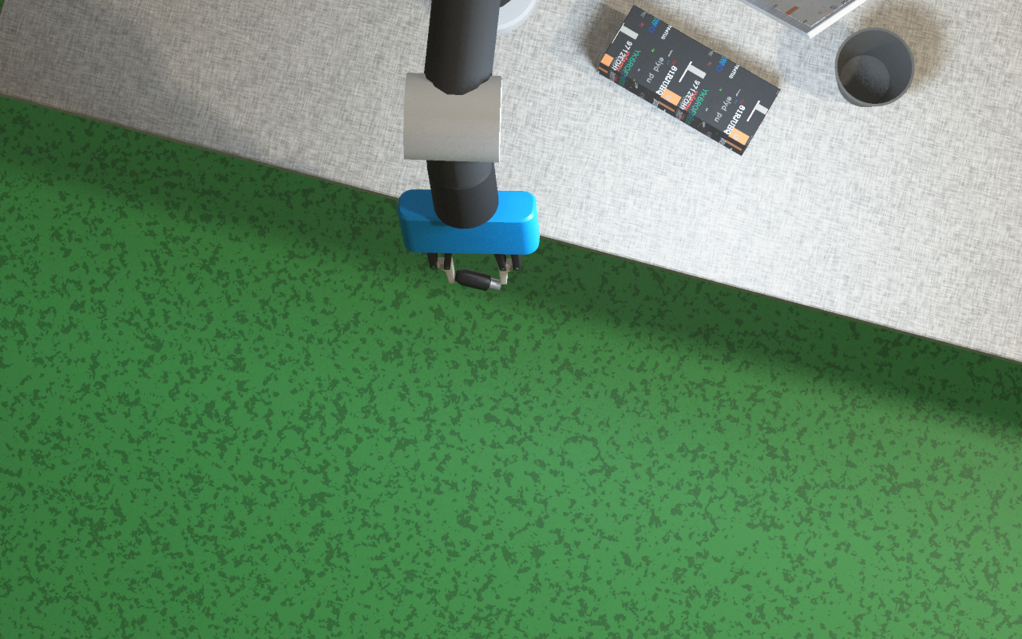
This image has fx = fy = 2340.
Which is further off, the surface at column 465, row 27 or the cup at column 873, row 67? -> The cup at column 873, row 67 is further.
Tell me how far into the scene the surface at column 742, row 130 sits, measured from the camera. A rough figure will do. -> Roughly 2.6 m from the viewpoint.
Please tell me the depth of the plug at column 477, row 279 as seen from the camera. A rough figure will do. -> The camera is 2.5 m from the plug at column 477, row 279.
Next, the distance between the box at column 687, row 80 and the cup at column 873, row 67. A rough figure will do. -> About 0.2 m apart.
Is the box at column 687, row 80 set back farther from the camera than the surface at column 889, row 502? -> No.
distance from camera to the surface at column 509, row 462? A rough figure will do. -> That's 3.5 m.
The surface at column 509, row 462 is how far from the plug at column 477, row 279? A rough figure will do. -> I get 1.0 m.
